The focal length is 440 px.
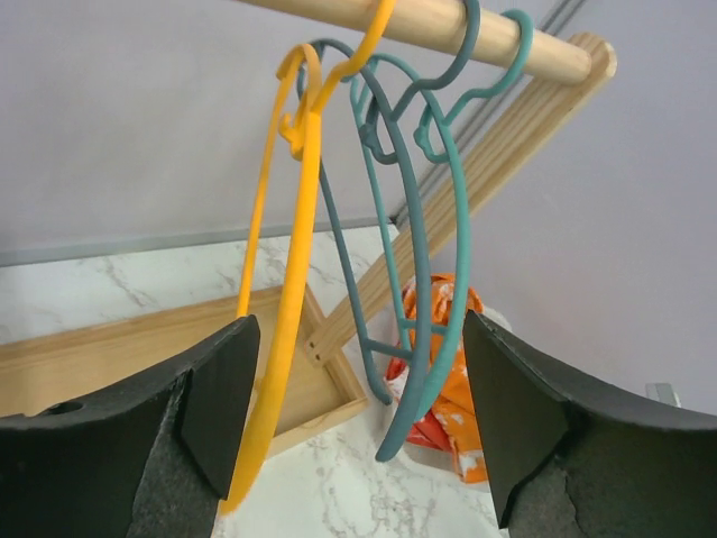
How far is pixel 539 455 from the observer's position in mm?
85

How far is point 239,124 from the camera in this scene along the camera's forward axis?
63.9cm

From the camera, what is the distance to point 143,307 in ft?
2.157

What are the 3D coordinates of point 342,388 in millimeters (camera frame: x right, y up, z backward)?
(-25, -191, -707)

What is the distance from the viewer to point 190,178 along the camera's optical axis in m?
0.679

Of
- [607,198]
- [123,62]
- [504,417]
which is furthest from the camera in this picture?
[607,198]

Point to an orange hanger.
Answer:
(296,246)

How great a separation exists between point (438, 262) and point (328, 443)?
20.92 inches

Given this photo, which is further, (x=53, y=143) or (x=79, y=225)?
(x=79, y=225)

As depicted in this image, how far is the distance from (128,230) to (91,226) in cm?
5.6

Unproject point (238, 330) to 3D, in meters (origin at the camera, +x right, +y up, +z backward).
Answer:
(-0.036, -0.018, -0.131)

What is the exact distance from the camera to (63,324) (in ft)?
1.943

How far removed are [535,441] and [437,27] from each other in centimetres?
21.8

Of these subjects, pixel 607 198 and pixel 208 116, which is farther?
pixel 607 198

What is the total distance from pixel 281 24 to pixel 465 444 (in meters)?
0.596

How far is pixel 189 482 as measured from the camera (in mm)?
94

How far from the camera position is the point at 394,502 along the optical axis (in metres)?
0.658

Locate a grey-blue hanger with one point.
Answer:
[345,274]

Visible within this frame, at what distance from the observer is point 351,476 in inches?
25.67
